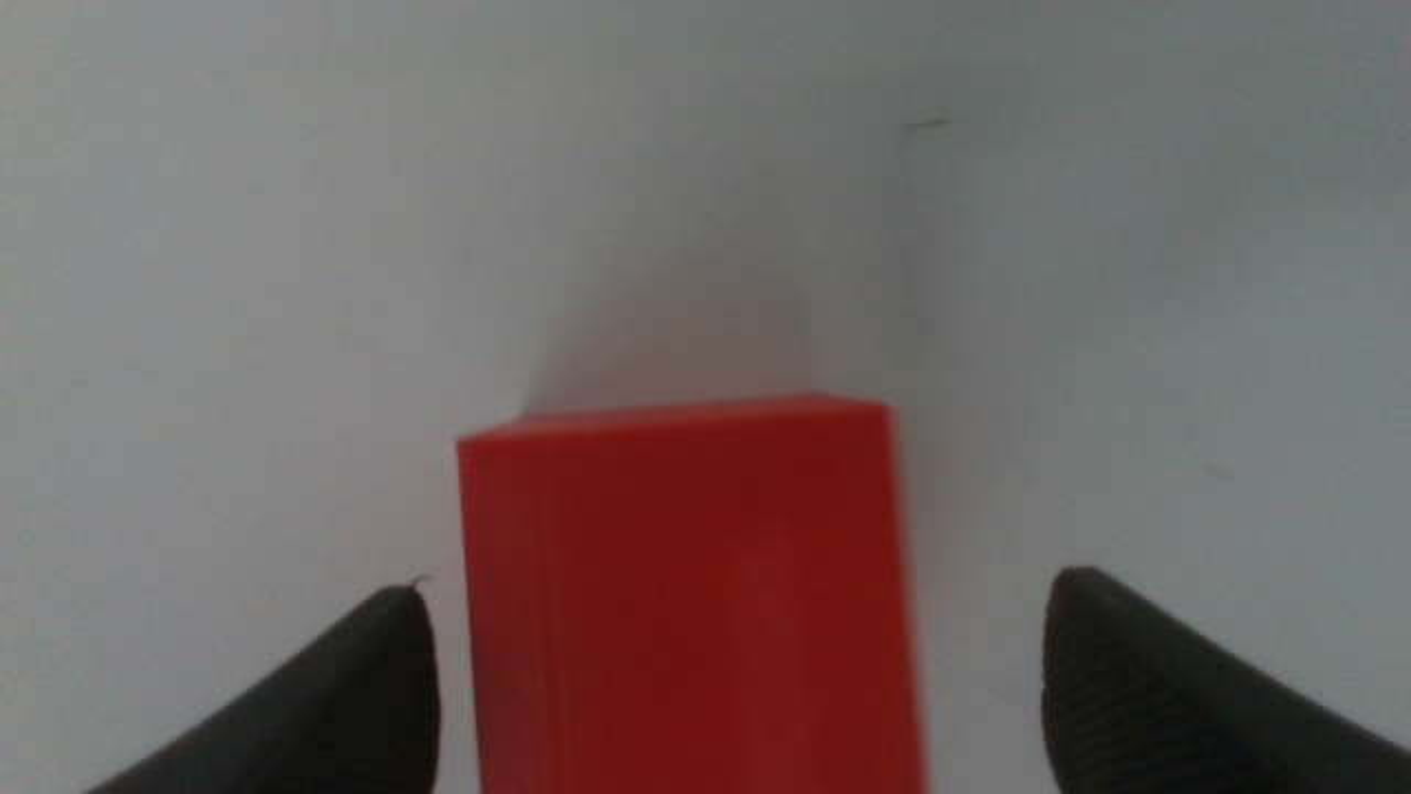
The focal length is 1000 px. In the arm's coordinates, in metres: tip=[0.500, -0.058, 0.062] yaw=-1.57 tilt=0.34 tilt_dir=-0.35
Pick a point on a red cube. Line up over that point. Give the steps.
Red cube: pixel (686, 594)
Going straight down, the gripper lands at: (722, 624)
Offset right in the picture: about -0.005 m
Offset up in the picture: about 0.004 m
Picture right, in the arm's axes = (cos(yaw), sin(yaw)) = (cos(-1.57), sin(-1.57)) = (0.001, -1.000)
Picture up, in the arm's axes = (-sin(yaw), cos(yaw)) = (1.000, 0.001)
Move = offset right * picture right + offset up * picture up = -0.005 * (0.001, -1.000) + 0.004 * (1.000, 0.001) = (0.004, 0.005) m
Target = tip + move = (0.500, -0.058) + (0.004, 0.005) = (0.504, -0.053) m
Distance to move = sqrt(0.004^2 + 0.005^2) = 0.006 m
Lined up to begin with (within 0.02 m)? 0.006 < 0.02, so yes
